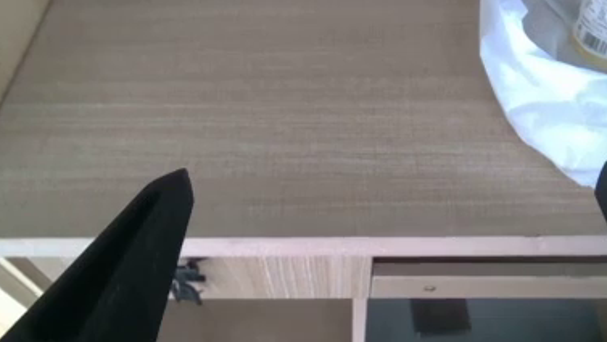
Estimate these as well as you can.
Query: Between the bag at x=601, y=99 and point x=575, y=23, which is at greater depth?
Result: point x=575, y=23
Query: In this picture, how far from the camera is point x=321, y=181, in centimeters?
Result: about 39 centimeters
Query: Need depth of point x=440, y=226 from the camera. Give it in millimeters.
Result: about 364 millimeters
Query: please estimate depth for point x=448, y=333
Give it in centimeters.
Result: about 100 centimeters
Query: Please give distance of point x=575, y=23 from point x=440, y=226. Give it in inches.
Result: about 10 inches
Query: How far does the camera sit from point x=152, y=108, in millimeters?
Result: about 449 millimeters
